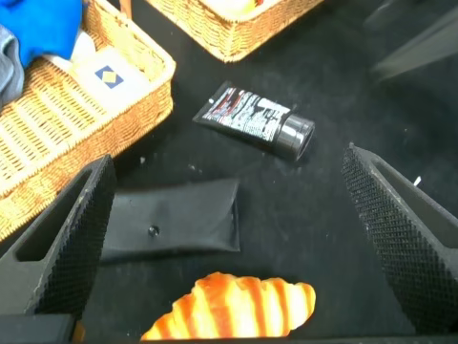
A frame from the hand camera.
the tube longest dimension ... 13.0 cm
Euclidean distance the case at (172, 222) to the tube at (256, 119) ... 14.6 cm
nearer to lens (the tube / the case) ... the case
